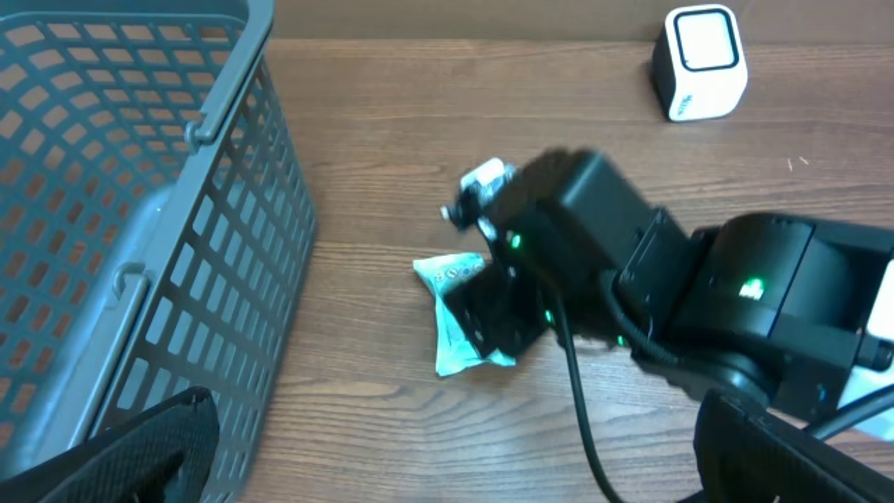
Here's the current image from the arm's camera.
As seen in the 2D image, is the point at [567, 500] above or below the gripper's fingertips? below
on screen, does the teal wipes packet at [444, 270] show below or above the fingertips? above
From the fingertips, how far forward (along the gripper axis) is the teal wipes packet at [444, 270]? 37.6 cm
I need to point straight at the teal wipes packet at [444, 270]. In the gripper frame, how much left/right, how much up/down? left by 0.4 cm, then down by 16.9 cm
